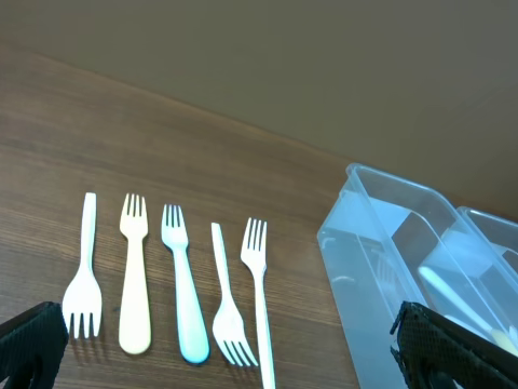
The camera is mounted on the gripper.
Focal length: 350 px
- How far does the arm still need to advance before the fingertips are even with the white utensil handle at (133, 322)? A rough figure will do.
- 12 cm.
- In image terms, is the white utensil handle at (133, 322) left of the end effector?
- Yep.
- How far across, left or right, is the white plastic fork at (83, 292) from the jaws? A rough figure will do.
- Left 11 cm.
